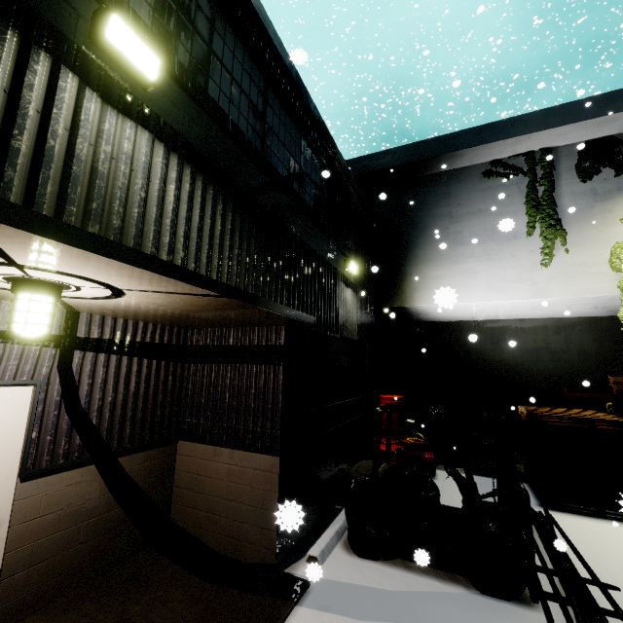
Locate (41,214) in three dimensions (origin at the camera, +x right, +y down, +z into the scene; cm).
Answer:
(-137, -49, 158)

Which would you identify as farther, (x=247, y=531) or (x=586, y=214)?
(x=586, y=214)

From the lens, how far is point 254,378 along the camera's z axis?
16.1 ft

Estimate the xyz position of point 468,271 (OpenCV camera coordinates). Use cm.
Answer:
(531, -137, 1053)

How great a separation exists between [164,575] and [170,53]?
613 cm

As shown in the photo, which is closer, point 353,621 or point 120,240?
point 120,240

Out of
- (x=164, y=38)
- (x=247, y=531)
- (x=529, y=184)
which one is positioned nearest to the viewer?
(x=164, y=38)

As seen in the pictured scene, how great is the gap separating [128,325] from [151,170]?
8.78 feet

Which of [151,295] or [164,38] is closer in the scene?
[151,295]

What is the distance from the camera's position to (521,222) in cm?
1012

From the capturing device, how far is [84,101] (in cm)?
227

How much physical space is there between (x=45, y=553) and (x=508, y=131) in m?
14.0

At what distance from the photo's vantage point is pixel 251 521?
451cm

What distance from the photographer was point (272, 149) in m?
5.00

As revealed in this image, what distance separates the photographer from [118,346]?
446 cm

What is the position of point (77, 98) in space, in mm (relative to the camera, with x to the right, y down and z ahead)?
(-1678, -1524, 2232)

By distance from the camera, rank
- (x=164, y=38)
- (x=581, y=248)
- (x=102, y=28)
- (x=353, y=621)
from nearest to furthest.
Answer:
1. (x=102, y=28)
2. (x=164, y=38)
3. (x=353, y=621)
4. (x=581, y=248)

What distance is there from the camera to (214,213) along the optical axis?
11.4 feet

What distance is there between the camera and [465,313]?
12.4m

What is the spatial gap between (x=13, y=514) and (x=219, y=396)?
257cm

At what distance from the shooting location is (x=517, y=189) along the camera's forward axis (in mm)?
10336

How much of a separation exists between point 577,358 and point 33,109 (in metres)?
16.1

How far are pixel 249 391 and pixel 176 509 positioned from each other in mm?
2336
